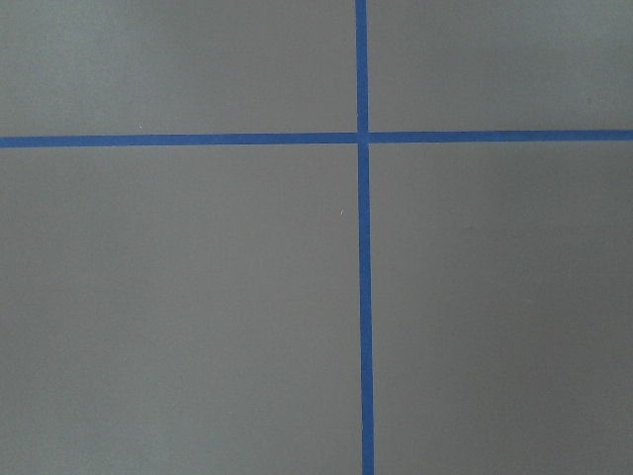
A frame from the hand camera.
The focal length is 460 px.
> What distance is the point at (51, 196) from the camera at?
about 41.5 centimetres
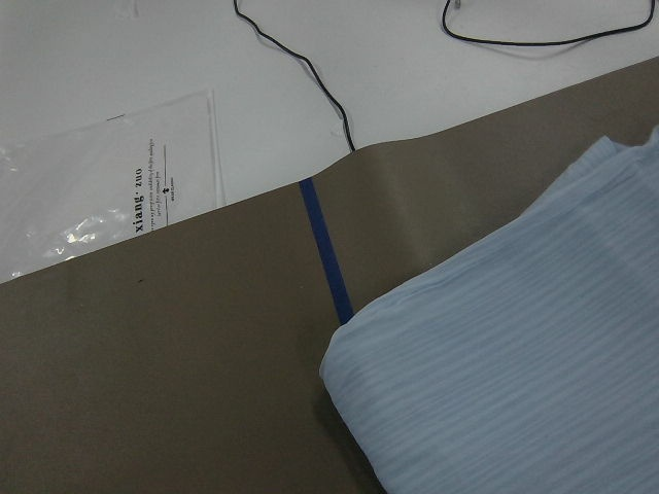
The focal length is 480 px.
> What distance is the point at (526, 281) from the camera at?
about 28.8 centimetres
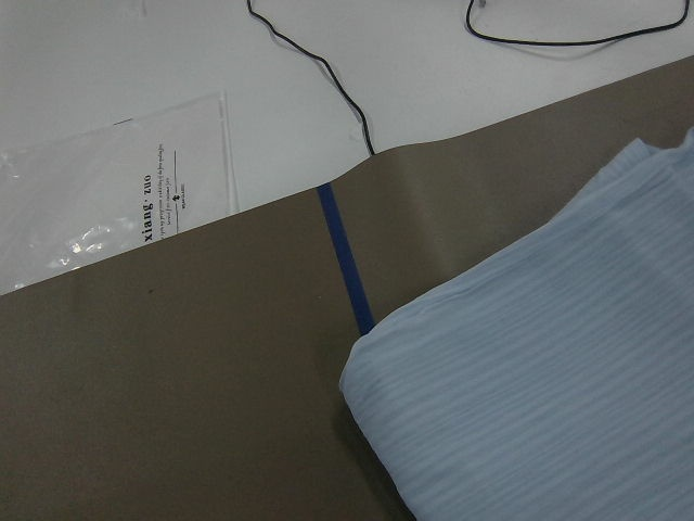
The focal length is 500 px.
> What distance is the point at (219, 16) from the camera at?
about 64.9 centimetres
